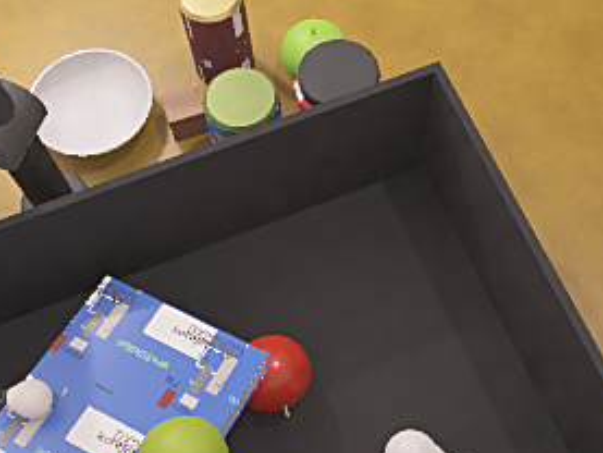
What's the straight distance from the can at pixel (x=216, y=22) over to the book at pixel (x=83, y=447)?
approximately 0.430 m

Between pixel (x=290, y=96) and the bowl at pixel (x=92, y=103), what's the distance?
approximately 0.219 m

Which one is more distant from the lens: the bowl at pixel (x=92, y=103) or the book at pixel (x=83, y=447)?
the bowl

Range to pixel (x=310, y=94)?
approximately 0.839 m

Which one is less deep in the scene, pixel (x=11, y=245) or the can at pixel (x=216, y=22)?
pixel (x=11, y=245)

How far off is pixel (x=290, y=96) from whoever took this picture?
approximately 0.979 m

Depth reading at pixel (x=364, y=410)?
approximately 0.818 m

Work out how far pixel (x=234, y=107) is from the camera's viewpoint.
approximately 0.845 m

